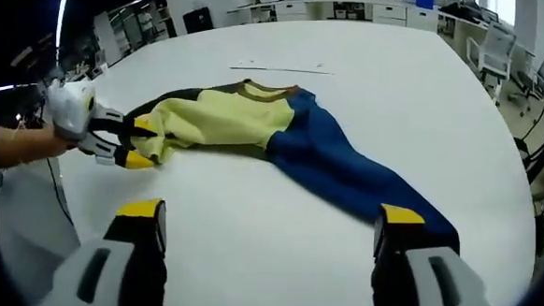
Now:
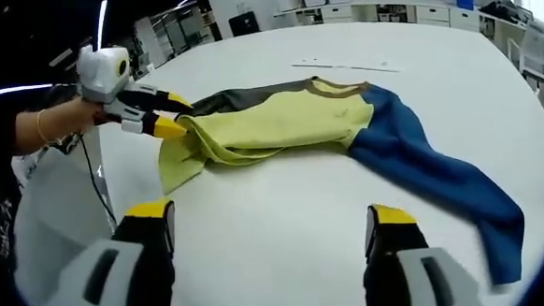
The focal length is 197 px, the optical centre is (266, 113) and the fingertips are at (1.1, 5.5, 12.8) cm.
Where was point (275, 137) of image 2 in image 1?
[200, 138]
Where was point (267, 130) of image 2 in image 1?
[194, 131]
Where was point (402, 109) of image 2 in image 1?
[320, 114]
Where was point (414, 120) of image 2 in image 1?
[331, 125]
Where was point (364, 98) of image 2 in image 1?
[289, 103]
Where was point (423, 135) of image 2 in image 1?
[343, 138]
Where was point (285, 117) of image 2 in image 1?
[210, 118]
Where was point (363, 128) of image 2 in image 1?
[278, 131]
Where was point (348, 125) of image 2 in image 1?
[265, 128]
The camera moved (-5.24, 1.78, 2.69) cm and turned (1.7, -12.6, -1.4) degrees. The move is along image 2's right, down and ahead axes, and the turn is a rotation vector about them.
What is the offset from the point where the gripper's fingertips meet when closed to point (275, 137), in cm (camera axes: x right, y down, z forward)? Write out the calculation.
Match in image 1: (200, 138)
Lens distortion: too large to triangulate
Estimated depth ≈ 28.3 cm
Right of the camera = (x - centre x) · depth / focal length = (275 - 266) · 28.3 / 197 = 1.3 cm
Down from the camera = (y - centre y) · depth / focal length = (137 - 113) · 28.3 / 197 = 3.4 cm
Offset = (right, down, depth) - fingertips = (1.3, 3.4, 28.3) - (1.1, 5.5, 12.8) = (0.2, -2.1, 15.5) cm
Between the fingers? no
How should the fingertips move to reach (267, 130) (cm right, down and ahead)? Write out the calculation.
Match in image 1: (194, 131)
Lens distortion: too large to triangulate
Estimated depth ≈ 29.9 cm
Right of the camera = (x - centre x) · depth / focal length = (267 - 266) · 29.9 / 197 = 0.2 cm
Down from the camera = (y - centre y) · depth / focal length = (130 - 113) · 29.9 / 197 = 2.6 cm
Offset = (right, down, depth) - fingertips = (0.2, 2.6, 29.9) - (1.1, 5.5, 12.8) = (-0.9, -2.9, 17.1) cm
Between the fingers? no
